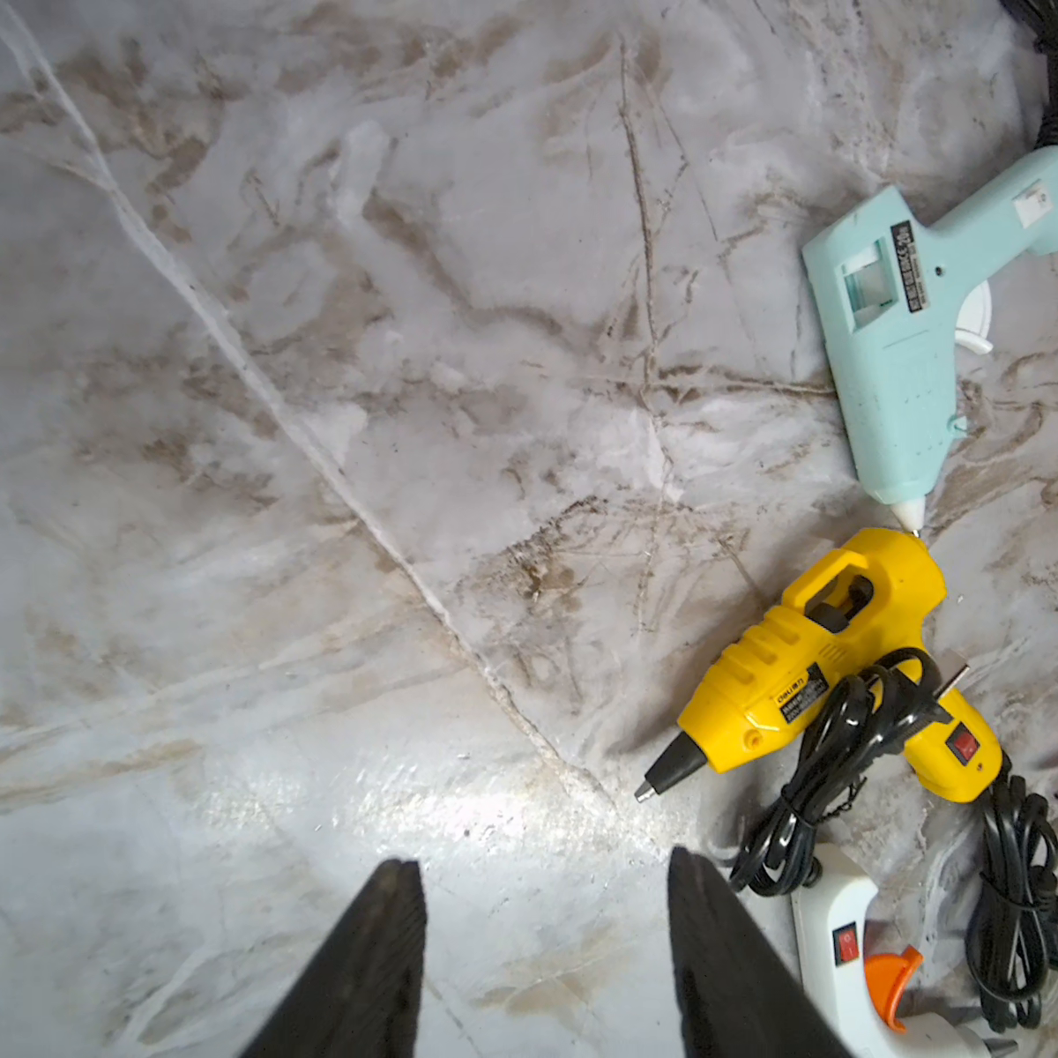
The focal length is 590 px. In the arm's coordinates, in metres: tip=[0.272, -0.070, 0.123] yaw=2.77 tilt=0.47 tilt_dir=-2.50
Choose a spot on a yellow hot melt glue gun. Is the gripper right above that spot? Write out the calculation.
Yellow hot melt glue gun: pixel (855, 607)
Spot straight below the gripper: (462, 681)
Gap right in the image ~ 0.142 m
Gap up in the image ~ 0.021 m
Image right, in the arm's axes = (cos(yaw), sin(yaw)) = (cos(2.77), sin(2.77)) = (-0.932, 0.363)
Image up, in the arm's axes = (-sin(yaw), cos(yaw)) = (-0.363, -0.932)
Move = gap right * image right + gap up * image up = 0.142 * (-0.932, 0.363) + 0.021 * (-0.363, -0.932) = (-0.140, 0.032) m
New position = tip + move = (0.272, -0.070) + (-0.140, 0.032) = (0.132, -0.038) m
Distance to move = sqrt((-0.140)**2 + 0.032**2) = 0.144 m
Lined up (within 0.02 m)? 0.144 >= 0.02, so no
